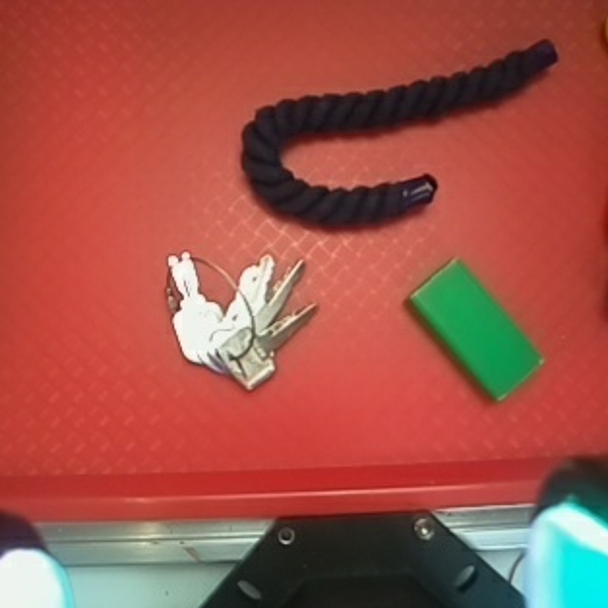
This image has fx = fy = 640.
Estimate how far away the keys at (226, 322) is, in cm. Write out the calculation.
Actual span: about 5.9 cm
Opposite edges: (173, 321), (303, 324)
Span in pixels = sqrt((303 - 173)^2 + (324 - 321)^2) = 130 px
Distance = focal length * actual span / span in pixels = 640 * 5.9 / 130 = 29.0 cm
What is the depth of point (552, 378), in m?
0.295
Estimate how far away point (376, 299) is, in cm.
29.8
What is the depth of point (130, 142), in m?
0.301
